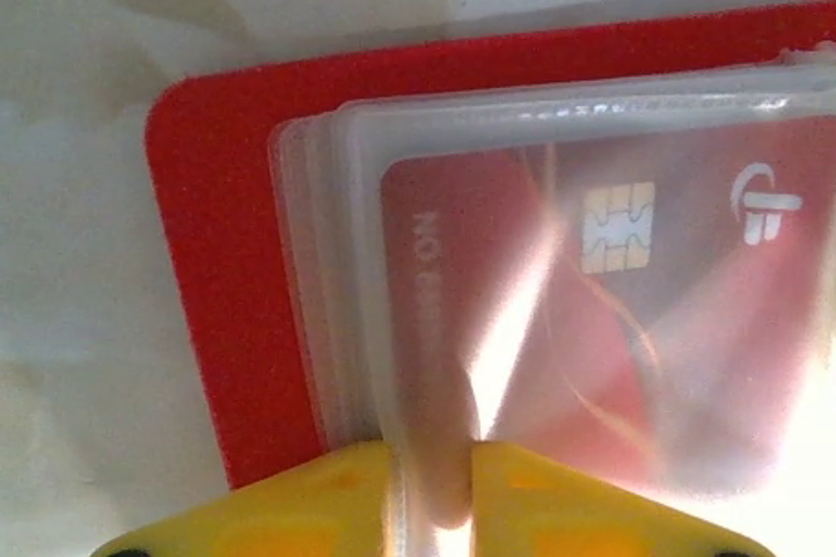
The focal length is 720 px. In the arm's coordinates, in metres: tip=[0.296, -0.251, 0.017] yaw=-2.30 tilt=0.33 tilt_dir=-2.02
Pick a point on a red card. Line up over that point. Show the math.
Red card: at (675, 338)
Where the gripper would land: (430, 478)
Error right in the picture ≈ 0.032 m
Error up in the picture ≈ 0.018 m
Picture right, in the arm's axes = (cos(yaw), sin(yaw)) = (cos(-2.30), sin(-2.30)) = (-0.666, -0.746)
Picture up, in the arm's axes = (-sin(yaw), cos(yaw)) = (0.746, -0.666)
Move = error right × picture right + error up × picture up = 0.032 × (-0.666, -0.746) + 0.018 × (0.746, -0.666) = (-0.008, -0.036) m
Goal = tip + move = (0.296, -0.251) + (-0.008, -0.036) = (0.288, -0.287) m
Distance to move = √((-0.008)² + (-0.036)²) = 0.037 m
Lined up before moving (within 0.02 m)? 0.037 ≥ 0.02, so no
